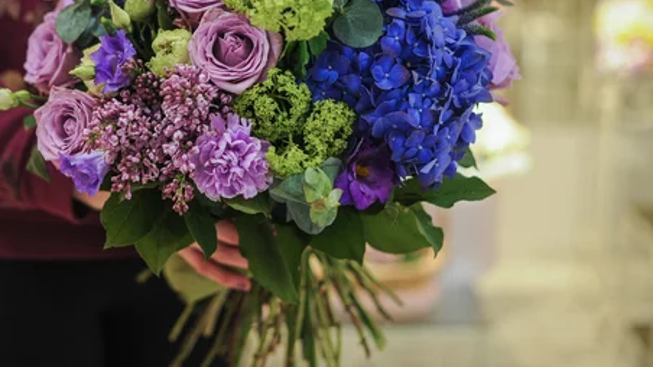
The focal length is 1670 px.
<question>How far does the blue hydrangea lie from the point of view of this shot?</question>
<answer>127 centimetres</answer>
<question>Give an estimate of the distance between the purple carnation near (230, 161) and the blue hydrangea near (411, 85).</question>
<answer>15 centimetres</answer>
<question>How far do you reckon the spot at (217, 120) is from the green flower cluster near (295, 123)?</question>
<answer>6 centimetres</answer>
